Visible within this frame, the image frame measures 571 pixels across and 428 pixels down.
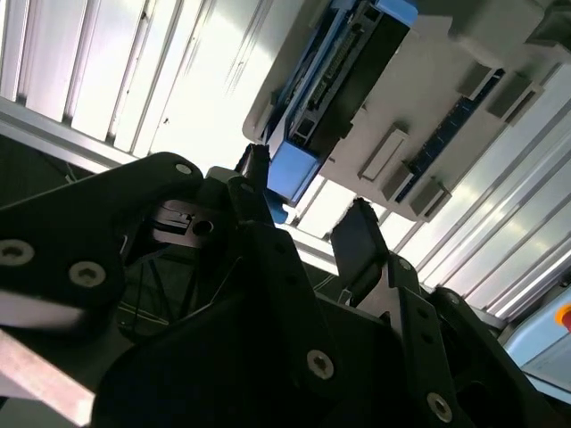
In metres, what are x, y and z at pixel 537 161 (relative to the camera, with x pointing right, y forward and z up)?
(0.251, 0.346, 0.050)

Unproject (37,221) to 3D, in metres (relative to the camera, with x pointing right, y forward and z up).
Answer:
(-0.047, 0.066, -0.002)

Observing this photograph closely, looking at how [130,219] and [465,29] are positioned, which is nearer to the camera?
[130,219]

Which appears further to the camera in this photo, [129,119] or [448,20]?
[129,119]

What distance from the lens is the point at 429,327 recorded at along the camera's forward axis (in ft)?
0.294

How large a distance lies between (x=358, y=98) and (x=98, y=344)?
14.2cm

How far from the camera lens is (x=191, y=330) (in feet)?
0.226

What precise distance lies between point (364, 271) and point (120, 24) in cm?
28.2

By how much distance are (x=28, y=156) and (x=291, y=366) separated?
1.467 metres

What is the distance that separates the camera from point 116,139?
1.088ft

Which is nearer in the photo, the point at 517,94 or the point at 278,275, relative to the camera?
the point at 278,275

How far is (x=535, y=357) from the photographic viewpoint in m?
0.447

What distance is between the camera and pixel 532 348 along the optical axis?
436mm

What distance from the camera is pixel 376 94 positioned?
0.995 ft

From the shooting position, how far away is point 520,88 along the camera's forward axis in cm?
28.6

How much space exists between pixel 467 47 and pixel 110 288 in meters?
0.179

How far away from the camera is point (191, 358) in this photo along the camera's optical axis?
6.4 centimetres

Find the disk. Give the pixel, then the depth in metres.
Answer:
(330,89), 0.161 metres
